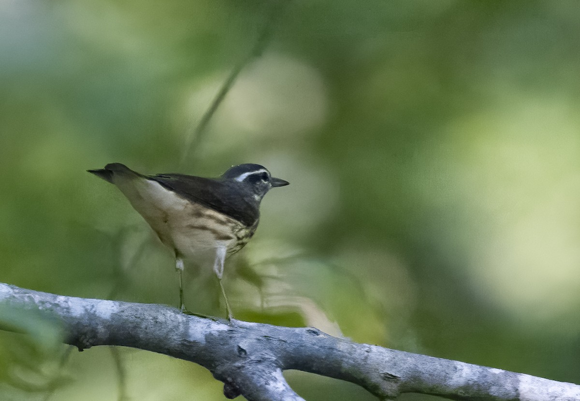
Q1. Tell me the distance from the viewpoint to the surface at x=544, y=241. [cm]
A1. 59.1

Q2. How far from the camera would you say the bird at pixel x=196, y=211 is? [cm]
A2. 51.9

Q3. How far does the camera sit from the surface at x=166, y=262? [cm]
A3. 53.3

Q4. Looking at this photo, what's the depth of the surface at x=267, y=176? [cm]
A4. 56.2

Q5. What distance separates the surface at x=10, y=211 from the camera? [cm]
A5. 51.5

